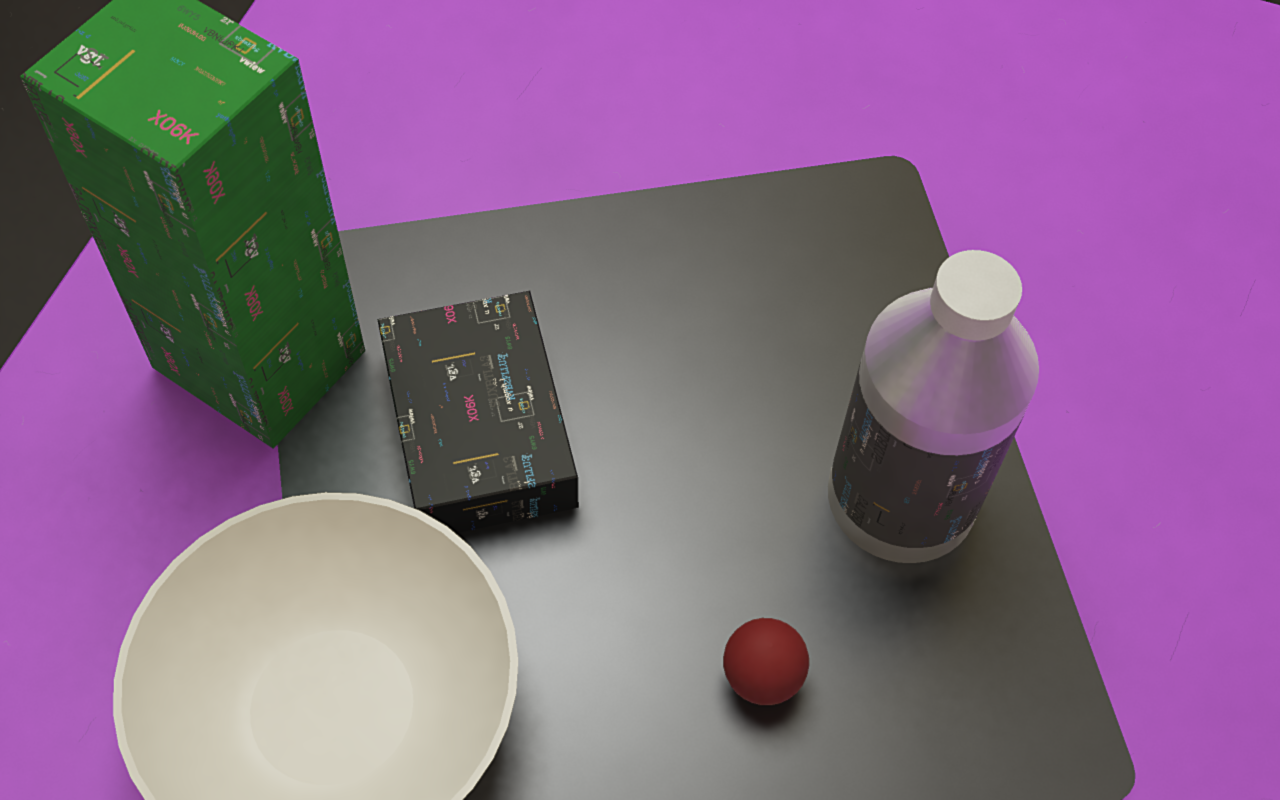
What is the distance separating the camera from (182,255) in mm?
583

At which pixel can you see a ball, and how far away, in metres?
(766, 661), 0.613 metres

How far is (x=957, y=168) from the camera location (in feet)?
2.583

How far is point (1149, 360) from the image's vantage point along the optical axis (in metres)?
0.731

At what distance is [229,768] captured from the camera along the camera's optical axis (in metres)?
0.611

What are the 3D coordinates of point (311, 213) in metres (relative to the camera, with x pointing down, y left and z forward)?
(-0.073, 0.129, 0.618)

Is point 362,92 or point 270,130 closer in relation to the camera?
point 270,130

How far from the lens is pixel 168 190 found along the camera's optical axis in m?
0.544

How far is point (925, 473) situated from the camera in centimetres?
60.5

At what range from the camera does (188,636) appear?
62.4cm

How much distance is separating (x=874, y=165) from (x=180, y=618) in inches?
15.66

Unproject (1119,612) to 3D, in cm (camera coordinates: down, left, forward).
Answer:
(9.0, -20.3, 66.5)

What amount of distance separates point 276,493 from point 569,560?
13.2cm

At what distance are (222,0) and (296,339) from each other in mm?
1570

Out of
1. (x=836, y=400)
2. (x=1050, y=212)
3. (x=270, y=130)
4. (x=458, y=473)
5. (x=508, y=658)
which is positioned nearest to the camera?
(x=270, y=130)

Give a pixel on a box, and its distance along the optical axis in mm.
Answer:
(205, 204), 554 mm

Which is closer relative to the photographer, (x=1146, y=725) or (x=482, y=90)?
(x=1146, y=725)

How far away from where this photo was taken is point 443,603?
25.11 inches

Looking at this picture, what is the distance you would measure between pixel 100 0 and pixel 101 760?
1686 mm
